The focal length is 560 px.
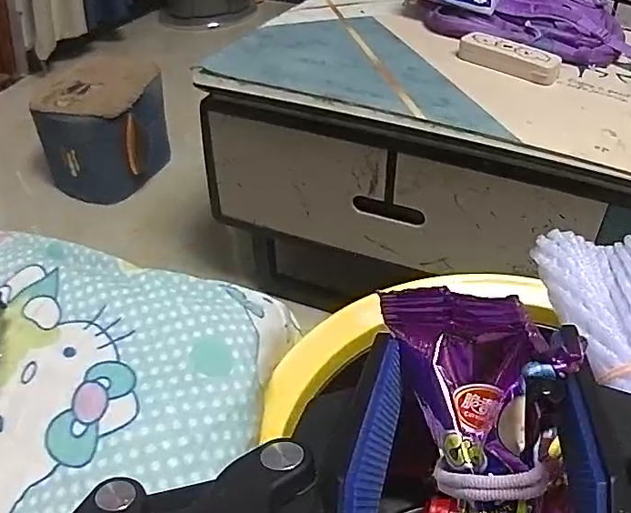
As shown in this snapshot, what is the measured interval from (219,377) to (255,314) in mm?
53

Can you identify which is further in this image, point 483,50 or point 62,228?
point 62,228

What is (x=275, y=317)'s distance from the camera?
0.962 feet

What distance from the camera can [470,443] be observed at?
10.6 cm

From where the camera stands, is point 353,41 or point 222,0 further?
point 222,0

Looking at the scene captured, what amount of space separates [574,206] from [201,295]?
54.6 cm

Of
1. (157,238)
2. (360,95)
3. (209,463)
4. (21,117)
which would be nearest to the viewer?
(209,463)

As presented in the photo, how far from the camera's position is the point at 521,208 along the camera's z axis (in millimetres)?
688

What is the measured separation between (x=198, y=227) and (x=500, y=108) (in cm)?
72.1

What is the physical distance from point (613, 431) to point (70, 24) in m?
2.140

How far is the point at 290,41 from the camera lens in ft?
2.856

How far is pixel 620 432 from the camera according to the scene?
7.7 cm

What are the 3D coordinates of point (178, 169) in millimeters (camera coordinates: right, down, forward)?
(-347, -207, 1361)

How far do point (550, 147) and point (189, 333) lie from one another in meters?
0.540

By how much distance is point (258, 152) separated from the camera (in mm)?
818

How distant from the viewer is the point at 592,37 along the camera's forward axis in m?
0.840

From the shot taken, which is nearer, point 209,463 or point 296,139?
point 209,463

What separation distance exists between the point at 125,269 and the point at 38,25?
1.900m

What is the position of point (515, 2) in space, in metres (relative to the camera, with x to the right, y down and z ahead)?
(0.354, -0.476, 0.917)

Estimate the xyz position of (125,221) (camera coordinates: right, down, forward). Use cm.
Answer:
(-43.5, -7.1, 121.5)

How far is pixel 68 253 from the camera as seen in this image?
11.09 inches

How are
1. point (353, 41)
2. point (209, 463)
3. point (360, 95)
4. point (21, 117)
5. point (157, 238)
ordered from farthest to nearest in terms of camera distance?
point (21, 117) > point (157, 238) > point (353, 41) > point (360, 95) > point (209, 463)

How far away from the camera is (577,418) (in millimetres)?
83
